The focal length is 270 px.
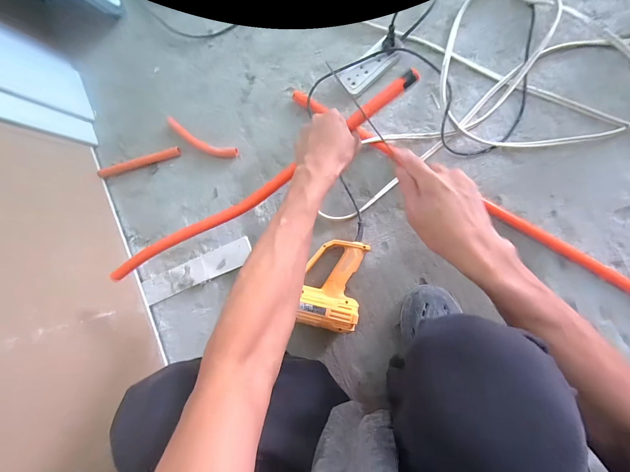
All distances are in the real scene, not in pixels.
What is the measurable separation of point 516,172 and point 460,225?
1.424 ft

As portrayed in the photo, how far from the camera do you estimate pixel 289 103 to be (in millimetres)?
678

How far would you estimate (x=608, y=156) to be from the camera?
55.9cm

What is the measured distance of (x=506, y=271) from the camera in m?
0.272

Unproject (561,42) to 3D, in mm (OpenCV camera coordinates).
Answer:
(552, -433, 609)

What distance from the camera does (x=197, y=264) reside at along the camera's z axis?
2.214ft

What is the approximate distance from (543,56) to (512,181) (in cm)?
29.4

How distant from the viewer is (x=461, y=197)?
283 mm

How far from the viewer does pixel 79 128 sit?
2.419 ft

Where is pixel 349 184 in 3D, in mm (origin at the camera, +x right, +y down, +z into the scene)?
(80, -119, 630)

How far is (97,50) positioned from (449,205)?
1046mm

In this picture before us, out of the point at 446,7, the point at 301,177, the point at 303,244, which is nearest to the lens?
the point at 303,244

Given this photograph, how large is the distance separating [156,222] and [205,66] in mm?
437

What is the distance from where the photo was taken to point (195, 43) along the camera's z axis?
737mm

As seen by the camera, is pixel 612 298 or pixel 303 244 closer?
pixel 303 244

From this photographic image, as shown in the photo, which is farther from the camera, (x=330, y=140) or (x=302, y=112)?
(x=302, y=112)

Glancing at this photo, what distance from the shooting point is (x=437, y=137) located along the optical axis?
1.962 ft

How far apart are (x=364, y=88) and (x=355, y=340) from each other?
22.64 inches

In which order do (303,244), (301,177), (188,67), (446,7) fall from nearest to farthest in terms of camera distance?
(303,244)
(301,177)
(446,7)
(188,67)

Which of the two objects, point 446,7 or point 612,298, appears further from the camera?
point 446,7

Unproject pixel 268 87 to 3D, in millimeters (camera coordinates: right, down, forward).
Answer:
(-118, -376, 690)

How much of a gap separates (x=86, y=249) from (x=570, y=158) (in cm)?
108.7

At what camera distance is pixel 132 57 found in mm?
762
